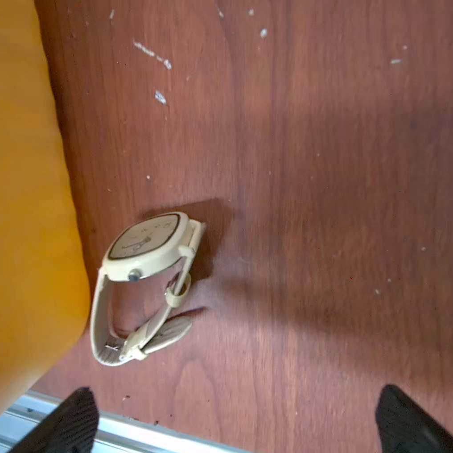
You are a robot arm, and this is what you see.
Query: For a two-finger grasp, how wide is the watch? No need to be exact.
Result: 4cm
Query: length the watch please
No need to be exact.
Result: 6cm
Query: Depth estimate for the watch, please. No need to be exact.
Result: 11cm
